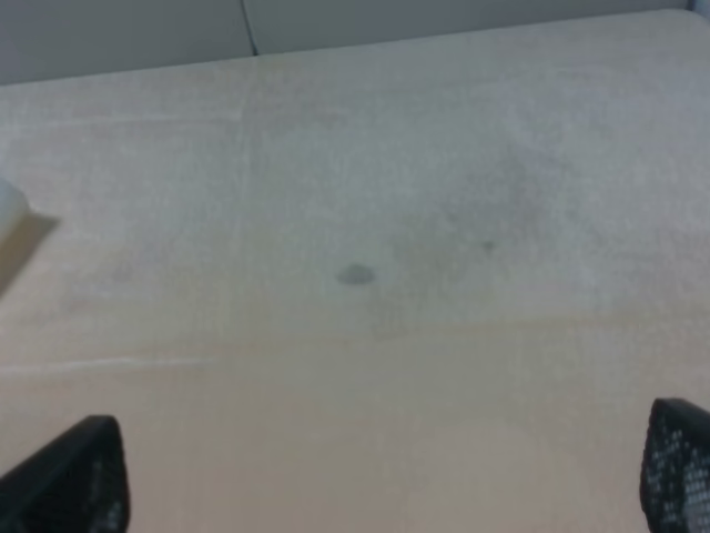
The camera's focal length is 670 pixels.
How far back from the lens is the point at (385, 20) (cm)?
The point at (385, 20) sits about 68.4 centimeters away.
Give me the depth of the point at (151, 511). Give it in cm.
The depth is 36.9 centimeters.
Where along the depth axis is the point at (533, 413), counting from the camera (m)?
Roughly 0.384 meters from the viewpoint.
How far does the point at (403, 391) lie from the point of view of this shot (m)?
The point at (403, 391) sits about 0.403 meters away.
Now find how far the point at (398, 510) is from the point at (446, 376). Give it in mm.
Roughly 88 millimeters in a straight line.
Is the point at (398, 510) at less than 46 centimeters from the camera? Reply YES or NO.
YES
